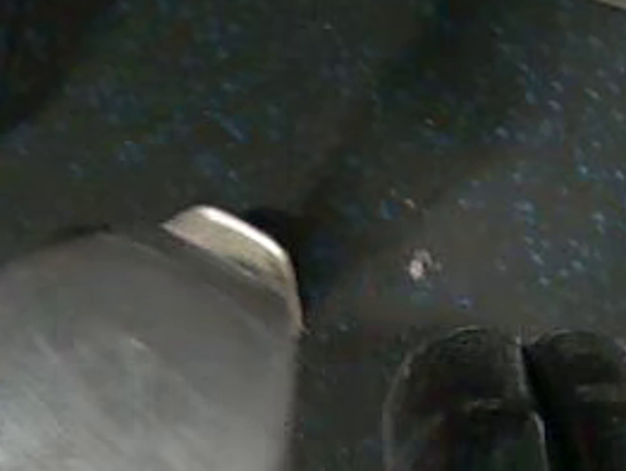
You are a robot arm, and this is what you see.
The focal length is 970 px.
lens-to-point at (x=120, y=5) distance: 63.8 centimeters.
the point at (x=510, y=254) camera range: 62.5 centimeters.
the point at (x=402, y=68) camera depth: 62.8 centimeters.
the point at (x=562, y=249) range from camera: 62.3 centimeters.
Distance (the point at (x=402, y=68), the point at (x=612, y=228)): 17.2 centimeters.
